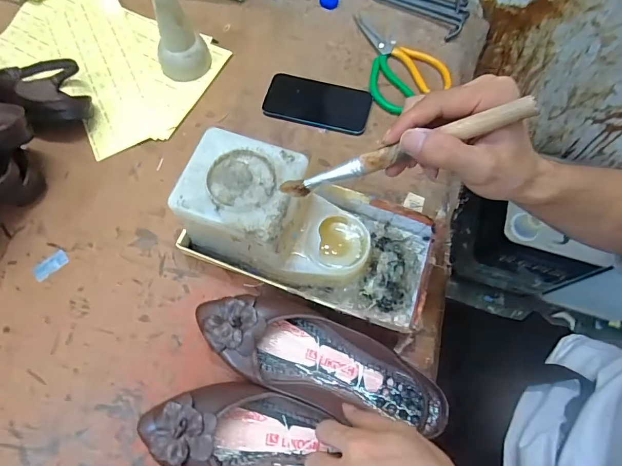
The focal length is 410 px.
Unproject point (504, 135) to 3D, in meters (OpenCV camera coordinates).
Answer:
(0.133, -0.067, 0.283)

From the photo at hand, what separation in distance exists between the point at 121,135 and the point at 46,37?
0.22 meters

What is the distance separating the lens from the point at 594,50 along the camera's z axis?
75.1 centimetres

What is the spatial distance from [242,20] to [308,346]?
508 millimetres

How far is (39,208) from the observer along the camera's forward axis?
20.92 inches

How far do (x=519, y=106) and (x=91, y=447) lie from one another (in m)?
0.49

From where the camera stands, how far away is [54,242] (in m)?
0.51

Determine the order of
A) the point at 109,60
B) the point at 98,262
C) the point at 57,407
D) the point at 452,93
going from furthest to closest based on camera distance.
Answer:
the point at 109,60 > the point at 98,262 > the point at 57,407 > the point at 452,93

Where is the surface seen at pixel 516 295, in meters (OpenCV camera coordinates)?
(0.615, 0.189, 1.235)

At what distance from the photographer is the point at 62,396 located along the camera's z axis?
1.441 feet

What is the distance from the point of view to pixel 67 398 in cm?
43.8

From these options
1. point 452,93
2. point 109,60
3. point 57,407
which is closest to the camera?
point 452,93

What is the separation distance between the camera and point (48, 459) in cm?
41.6

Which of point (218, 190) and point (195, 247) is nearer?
point (218, 190)

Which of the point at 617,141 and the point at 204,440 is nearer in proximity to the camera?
the point at 204,440

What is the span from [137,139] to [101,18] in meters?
0.23

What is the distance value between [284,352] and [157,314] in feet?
0.50

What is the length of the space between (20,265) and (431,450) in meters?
0.49

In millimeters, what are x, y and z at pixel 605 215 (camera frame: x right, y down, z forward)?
(273, -16, 382)

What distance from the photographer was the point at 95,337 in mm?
462

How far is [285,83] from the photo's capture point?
1.927 feet

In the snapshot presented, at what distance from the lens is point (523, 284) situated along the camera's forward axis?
44.66 inches

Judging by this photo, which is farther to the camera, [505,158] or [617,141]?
[617,141]
